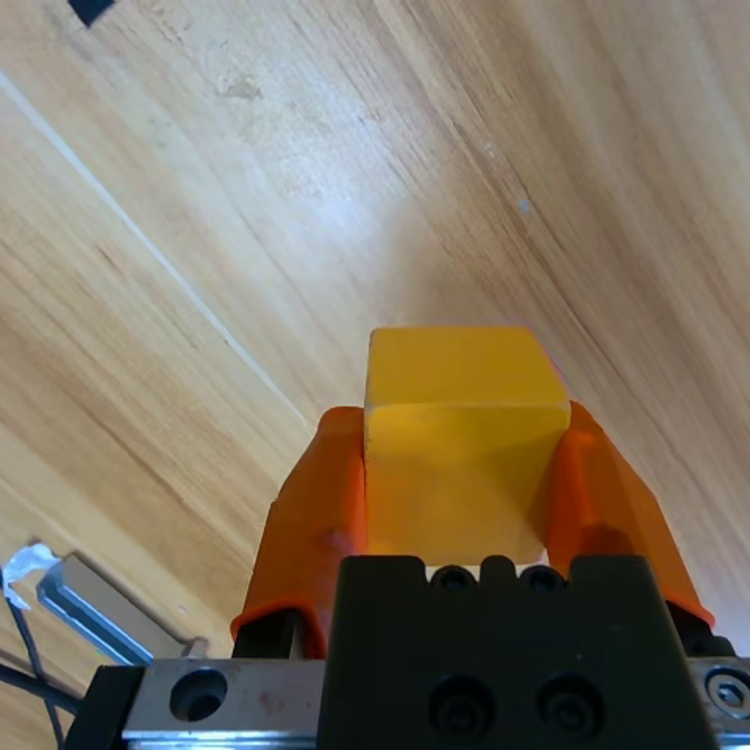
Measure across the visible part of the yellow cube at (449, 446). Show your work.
Actual span ~ 3.8 cm
Edge pixels: (366, 446), (555, 446)
Span in pixels = 555 - 366 = 189 px
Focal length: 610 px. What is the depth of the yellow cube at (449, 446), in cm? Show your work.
Depth = focal length * actual span / span in pixels = 610 * 3.8 / 189 = 12.3 cm
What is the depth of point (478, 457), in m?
0.124
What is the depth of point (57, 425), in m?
0.217
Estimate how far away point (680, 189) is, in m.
0.178
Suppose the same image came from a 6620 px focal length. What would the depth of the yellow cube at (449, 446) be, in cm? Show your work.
Depth = focal length * actual span / span in pixels = 6620 * 3.8 / 189 = 133.1 cm
